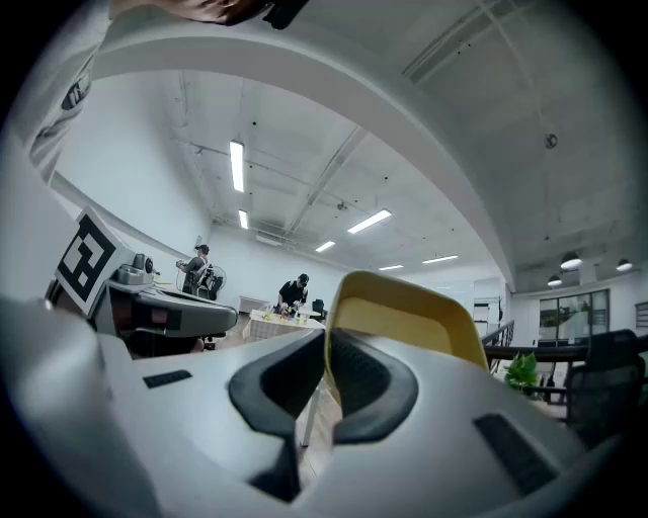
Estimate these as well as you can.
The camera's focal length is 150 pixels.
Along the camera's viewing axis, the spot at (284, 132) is 75 inches out.
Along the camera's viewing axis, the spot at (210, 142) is 78 inches out.
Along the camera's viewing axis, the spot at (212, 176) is 114 inches out.
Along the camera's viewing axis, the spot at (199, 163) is 97 inches out.
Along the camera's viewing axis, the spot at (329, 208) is 162 inches out.
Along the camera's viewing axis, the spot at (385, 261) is 278 inches out.
